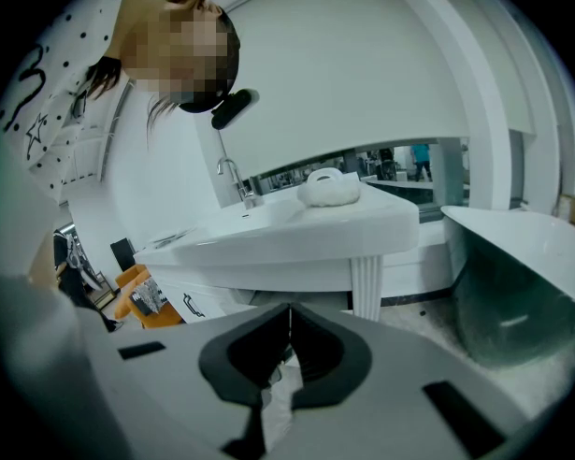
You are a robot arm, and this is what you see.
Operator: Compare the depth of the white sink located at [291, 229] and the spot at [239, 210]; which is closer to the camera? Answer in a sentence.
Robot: The nearer to the camera, of the white sink located at [291, 229] and the spot at [239, 210], is the white sink located at [291, 229].
